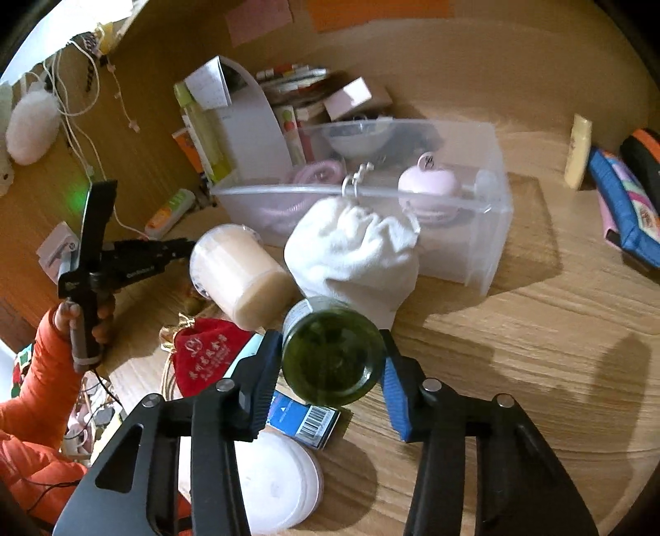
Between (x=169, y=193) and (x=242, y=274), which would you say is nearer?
(x=242, y=274)

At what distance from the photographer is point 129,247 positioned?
0.795 ft

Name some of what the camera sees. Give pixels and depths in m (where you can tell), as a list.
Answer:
- cream jar (234, 276): 0.163 m
- dark green glass bottle (334, 363)
- blue box (303, 420): 0.132 m
- white drawstring pouch (354, 251): 0.125 m
- clear plastic bin (487, 230)
- red pouch (202, 354): 0.171 m

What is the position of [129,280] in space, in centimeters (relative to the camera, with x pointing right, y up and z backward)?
(-18.7, -0.6, -18.9)

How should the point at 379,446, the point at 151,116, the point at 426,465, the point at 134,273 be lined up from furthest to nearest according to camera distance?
the point at 151,116 → the point at 134,273 → the point at 379,446 → the point at 426,465

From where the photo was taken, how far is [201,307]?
0.222 metres

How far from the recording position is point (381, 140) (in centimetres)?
26.8

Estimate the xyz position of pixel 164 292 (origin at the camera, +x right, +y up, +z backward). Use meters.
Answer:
(-0.196, -0.022, -0.264)

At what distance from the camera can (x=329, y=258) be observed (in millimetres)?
130

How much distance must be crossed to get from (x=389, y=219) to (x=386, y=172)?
211 millimetres

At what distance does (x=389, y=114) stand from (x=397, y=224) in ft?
1.002

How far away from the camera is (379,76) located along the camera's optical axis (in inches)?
11.32

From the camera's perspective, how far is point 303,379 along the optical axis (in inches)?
3.97

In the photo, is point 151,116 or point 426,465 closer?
point 426,465

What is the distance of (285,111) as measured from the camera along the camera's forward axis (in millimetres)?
299

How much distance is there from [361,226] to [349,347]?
5.9cm

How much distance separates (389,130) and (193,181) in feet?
1.284

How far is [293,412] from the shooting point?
5.39 inches
